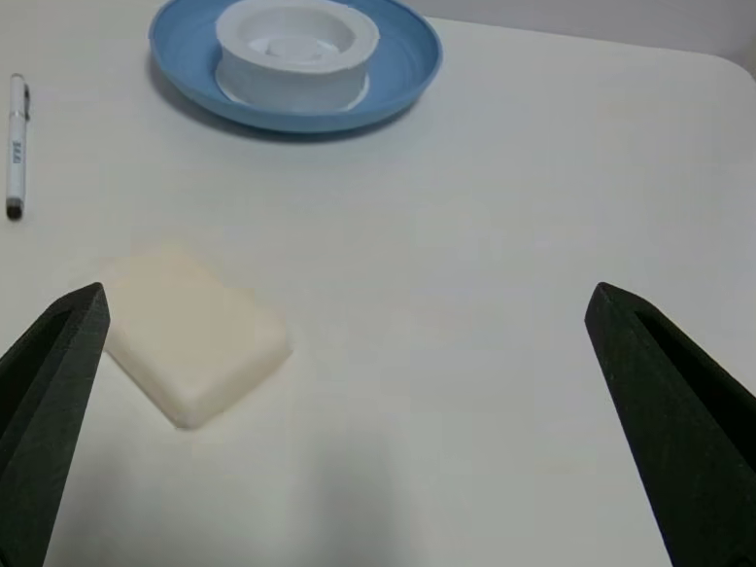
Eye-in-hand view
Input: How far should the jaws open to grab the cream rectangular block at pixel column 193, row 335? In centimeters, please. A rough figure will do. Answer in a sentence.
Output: Measured across, the cream rectangular block at pixel column 193, row 335 comes to 6 centimeters.
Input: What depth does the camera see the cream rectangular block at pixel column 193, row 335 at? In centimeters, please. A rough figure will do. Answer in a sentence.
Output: The distance between the lens and the cream rectangular block at pixel column 193, row 335 is 26 centimeters.
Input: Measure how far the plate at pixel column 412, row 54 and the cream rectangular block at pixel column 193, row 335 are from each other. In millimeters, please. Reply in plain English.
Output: Straight-line distance, the plate at pixel column 412, row 54 to the cream rectangular block at pixel column 193, row 335: 305 millimeters.
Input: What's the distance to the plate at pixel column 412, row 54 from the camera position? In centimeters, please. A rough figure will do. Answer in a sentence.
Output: The z-distance from the camera to the plate at pixel column 412, row 54 is 45 centimeters.
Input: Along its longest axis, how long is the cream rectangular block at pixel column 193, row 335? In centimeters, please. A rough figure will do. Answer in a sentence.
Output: Judging from the image, the cream rectangular block at pixel column 193, row 335 is about 8 centimeters long.
